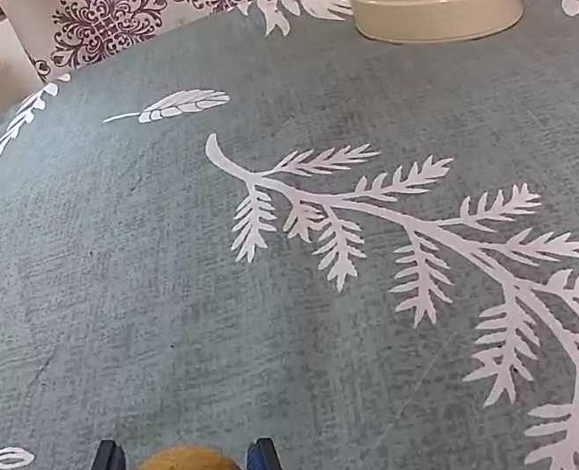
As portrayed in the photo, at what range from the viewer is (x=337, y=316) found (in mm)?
172

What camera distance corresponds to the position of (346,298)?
6.98 inches

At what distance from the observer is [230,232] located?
22.5cm

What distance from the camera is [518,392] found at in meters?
0.133

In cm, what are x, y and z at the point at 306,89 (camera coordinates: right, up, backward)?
(1.2, 8.6, -31.3)

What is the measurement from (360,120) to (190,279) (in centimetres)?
12.0

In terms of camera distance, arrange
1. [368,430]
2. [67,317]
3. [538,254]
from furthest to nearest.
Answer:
[67,317] → [538,254] → [368,430]

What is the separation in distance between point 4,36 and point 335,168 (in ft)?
1.795

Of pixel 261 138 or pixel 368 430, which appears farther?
pixel 261 138

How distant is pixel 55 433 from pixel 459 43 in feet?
1.018

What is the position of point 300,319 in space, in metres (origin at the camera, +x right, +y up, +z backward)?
(0.004, -0.028, -0.176)

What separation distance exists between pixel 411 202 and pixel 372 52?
0.556ft

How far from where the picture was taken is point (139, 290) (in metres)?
0.214

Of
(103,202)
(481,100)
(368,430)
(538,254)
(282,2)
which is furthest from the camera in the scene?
(282,2)

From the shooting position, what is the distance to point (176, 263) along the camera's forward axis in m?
0.220

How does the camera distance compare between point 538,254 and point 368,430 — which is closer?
point 368,430

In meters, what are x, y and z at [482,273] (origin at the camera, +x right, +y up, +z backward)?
(0.064, -0.011, -0.170)

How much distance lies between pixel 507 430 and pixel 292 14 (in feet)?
1.303

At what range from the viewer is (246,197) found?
0.239 m

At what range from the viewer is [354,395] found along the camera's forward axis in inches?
5.80

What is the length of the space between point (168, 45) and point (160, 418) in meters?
0.406

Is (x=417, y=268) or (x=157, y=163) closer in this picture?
(x=417, y=268)

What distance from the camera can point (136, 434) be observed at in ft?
0.515
